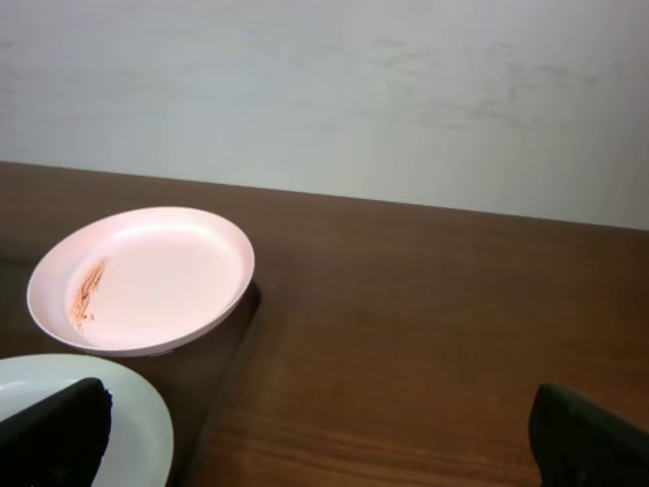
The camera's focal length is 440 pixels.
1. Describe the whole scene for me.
A pink plate with a reddish-brown mark on it sits on the left of a dark brown wooden surface, with a paler plate partly in view in front of it. Black gripper fingers show at the lower left and lower right. Behind the surface is a light grey wall with some faint marks.
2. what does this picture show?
A gripper's view of a dark wooden surface with a pink plate and a whitish plate on the left, against a pale wall.
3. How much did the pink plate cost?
Can't tell its price from a photo.
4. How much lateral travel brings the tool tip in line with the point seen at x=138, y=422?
Left by 11.2 centimeters
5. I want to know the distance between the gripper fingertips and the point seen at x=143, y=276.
35.4 centimeters
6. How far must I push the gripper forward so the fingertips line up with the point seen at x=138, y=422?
12.7 centimeters
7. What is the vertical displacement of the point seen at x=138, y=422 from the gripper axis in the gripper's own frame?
Down by 14.3 centimeters
